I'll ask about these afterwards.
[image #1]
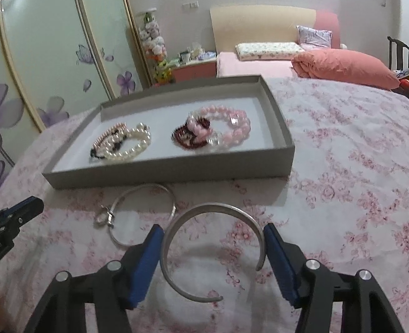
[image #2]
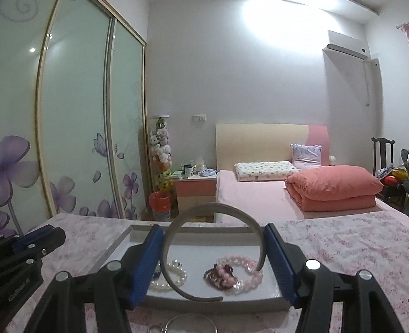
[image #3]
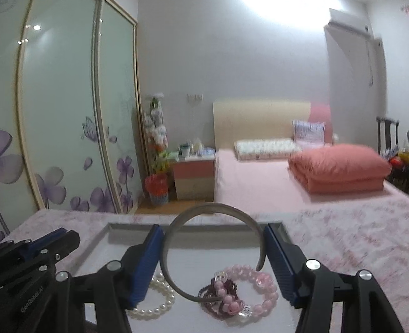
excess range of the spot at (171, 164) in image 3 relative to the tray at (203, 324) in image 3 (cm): 189.1
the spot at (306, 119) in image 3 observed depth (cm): 203.8
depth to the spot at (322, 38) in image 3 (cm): 177.8
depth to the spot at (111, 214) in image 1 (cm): 17.3
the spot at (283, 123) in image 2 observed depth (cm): 225.6
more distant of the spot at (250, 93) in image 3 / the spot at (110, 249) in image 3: spot at (250, 93) in image 3
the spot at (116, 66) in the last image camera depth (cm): 162.0
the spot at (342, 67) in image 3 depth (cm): 186.2
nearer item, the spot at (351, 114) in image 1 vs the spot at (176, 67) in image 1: spot at (351, 114) in image 1
